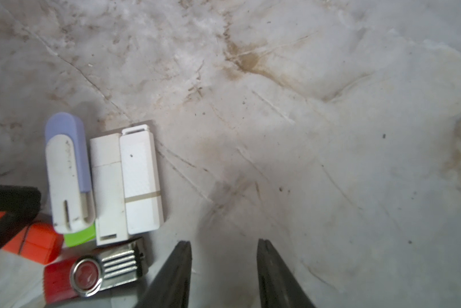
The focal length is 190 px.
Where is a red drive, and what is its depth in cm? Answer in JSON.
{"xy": [91, 274], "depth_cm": 9.9}
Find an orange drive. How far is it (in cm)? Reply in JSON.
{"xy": [33, 241], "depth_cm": 10.4}
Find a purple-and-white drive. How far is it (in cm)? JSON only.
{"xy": [68, 172], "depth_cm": 10.0}
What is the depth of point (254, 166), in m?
0.111
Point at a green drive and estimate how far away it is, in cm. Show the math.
Pixel: (80, 237)
Edges: (65, 242), (95, 229)
Apparent size = sqrt((95 - 65)^2 + (242 - 229)^2) = 33 px
Physical size ≈ 1.8 cm
Depth = focal length * physical size / apparent size = 190 * 1.8 / 33 = 10.4 cm
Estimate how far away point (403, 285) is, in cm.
9.8
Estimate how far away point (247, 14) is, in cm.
12.5
